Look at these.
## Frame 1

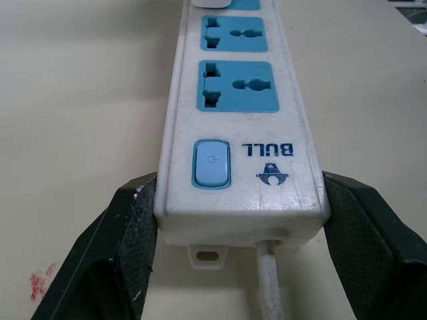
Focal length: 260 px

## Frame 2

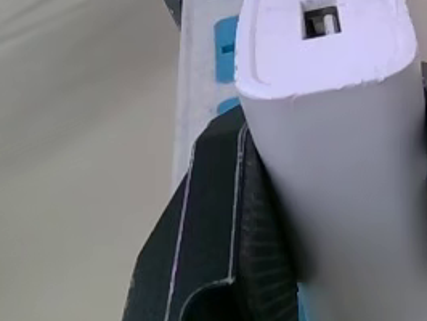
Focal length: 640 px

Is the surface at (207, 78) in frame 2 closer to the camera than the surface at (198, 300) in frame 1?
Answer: No
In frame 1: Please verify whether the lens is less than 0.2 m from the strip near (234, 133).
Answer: Yes
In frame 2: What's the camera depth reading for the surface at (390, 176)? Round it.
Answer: 0.08 m
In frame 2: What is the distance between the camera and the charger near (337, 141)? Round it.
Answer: 0.07 m
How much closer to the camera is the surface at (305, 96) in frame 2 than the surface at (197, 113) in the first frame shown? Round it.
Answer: 0.03 m
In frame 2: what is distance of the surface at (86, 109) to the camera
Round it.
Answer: 0.24 m
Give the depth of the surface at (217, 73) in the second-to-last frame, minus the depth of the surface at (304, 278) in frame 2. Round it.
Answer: 0.03 m
